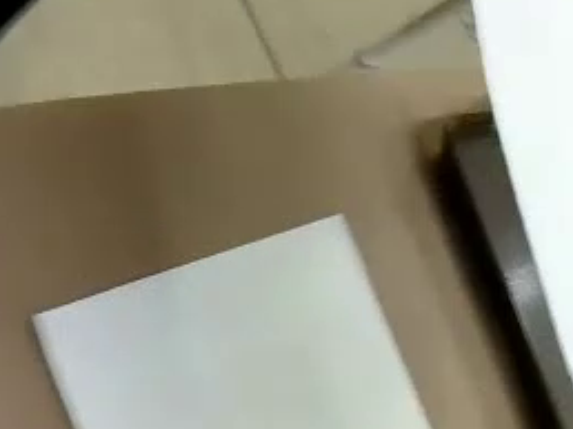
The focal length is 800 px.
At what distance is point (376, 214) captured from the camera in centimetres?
51.5

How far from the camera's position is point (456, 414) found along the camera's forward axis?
495 millimetres

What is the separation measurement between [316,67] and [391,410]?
1682 mm

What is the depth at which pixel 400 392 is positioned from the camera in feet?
1.535

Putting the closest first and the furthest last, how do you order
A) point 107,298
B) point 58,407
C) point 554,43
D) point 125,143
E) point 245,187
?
point 554,43 < point 58,407 < point 107,298 < point 125,143 < point 245,187

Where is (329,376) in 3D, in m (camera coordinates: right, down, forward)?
(0.023, 0.089, 0.435)

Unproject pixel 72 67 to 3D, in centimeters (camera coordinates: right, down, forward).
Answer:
(-42.8, -29.2, 154.4)

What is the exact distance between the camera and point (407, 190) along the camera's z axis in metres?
0.547

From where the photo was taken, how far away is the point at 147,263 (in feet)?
1.261

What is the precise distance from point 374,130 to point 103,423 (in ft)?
0.961

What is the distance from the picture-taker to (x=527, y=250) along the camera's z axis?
596 millimetres

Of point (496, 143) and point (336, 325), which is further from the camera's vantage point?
point (496, 143)

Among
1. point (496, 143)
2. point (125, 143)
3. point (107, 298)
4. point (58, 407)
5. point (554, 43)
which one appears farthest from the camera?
point (496, 143)

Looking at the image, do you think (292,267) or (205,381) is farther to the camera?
(292,267)

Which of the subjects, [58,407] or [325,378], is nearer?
[58,407]

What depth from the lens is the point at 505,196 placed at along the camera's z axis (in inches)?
23.92

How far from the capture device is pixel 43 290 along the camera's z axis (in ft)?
1.122

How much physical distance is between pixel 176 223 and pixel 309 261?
0.295 feet

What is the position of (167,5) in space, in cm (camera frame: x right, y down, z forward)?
(-27.8, -47.3, 177.8)

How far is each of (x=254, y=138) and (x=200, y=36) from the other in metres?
1.414

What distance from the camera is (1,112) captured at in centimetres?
36.0

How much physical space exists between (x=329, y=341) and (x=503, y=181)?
0.798 ft

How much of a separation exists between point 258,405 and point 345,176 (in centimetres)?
17.2
